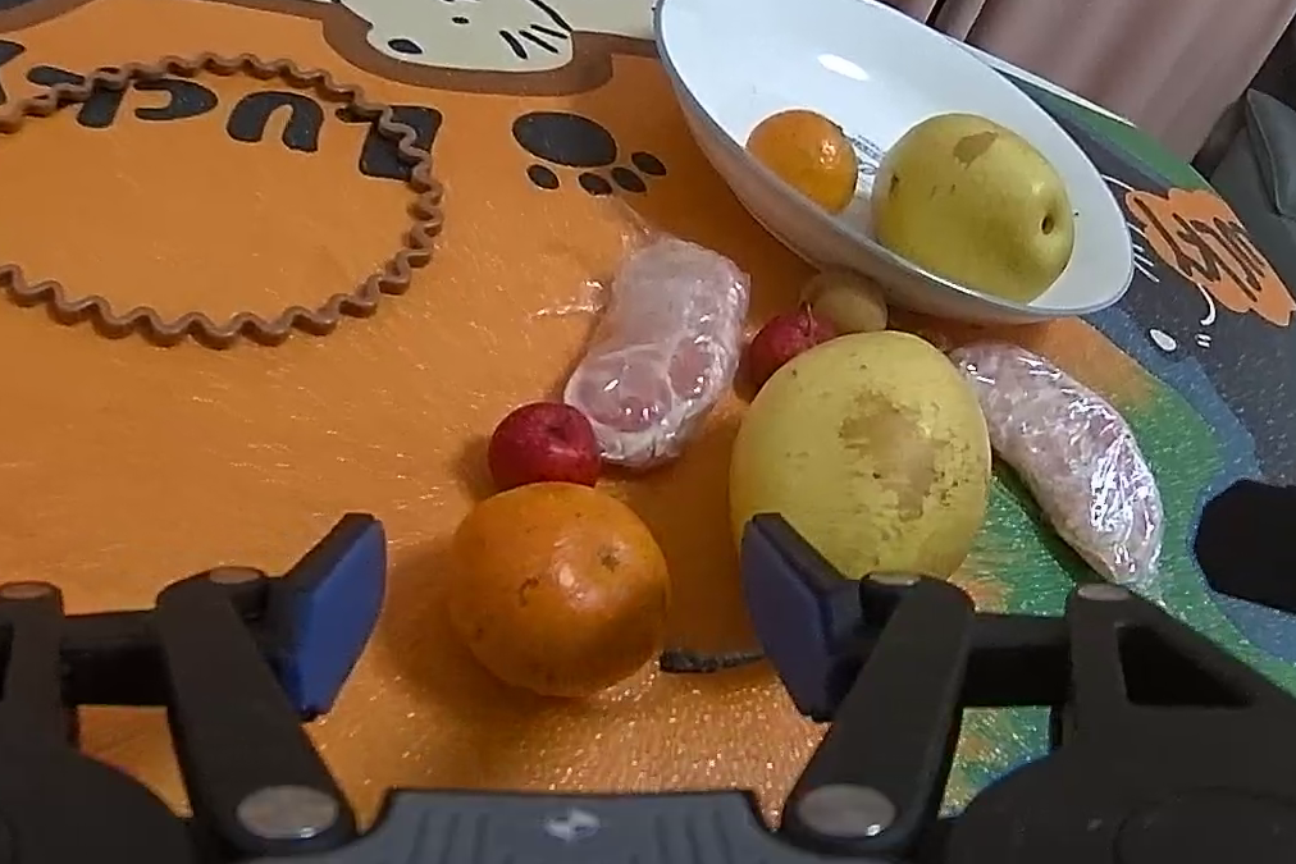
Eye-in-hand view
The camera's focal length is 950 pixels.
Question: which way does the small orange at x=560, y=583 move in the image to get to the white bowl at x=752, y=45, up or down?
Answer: up

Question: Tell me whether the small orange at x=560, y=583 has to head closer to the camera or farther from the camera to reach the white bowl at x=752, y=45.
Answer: farther

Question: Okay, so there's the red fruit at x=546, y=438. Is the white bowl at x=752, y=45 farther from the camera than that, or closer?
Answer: farther

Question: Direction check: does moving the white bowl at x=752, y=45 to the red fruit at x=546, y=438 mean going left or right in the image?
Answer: left

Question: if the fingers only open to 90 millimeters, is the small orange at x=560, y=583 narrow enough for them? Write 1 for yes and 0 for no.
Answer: 1

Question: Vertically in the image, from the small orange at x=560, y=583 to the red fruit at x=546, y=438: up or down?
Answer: up

